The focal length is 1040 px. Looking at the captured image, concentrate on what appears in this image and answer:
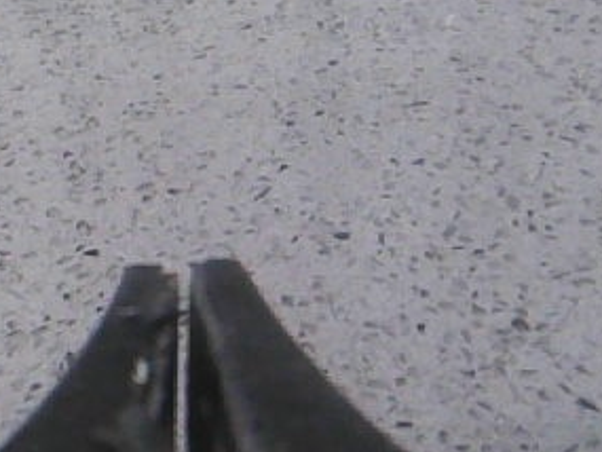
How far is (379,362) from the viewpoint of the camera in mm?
177

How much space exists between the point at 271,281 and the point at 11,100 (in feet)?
0.27

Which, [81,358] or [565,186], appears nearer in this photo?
[81,358]

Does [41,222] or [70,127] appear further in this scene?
[70,127]

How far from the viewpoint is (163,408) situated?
88mm

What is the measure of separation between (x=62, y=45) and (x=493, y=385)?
0.14 m

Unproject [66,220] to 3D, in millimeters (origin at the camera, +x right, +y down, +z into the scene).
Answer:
(-46, -1, 202)

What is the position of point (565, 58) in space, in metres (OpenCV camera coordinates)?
(0.059, -0.038, 0.241)

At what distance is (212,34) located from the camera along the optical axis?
0.825ft

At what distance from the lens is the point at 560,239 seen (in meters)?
0.20

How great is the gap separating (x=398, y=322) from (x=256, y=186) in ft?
0.14

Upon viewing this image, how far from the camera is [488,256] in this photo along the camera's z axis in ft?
0.64

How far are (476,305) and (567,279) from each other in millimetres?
17

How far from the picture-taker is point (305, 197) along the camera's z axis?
8.14 inches

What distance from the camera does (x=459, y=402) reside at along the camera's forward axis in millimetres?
171

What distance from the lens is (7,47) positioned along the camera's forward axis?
0.817 ft

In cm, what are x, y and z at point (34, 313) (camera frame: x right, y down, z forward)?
(-4.7, 1.6, 18.4)

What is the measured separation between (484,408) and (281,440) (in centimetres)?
9.7

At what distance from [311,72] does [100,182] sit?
5.8cm

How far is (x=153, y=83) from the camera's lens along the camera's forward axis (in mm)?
237

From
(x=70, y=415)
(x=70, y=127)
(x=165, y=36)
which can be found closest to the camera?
(x=70, y=415)

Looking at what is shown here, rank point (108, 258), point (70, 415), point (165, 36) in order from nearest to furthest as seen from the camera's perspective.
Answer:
point (70, 415)
point (108, 258)
point (165, 36)
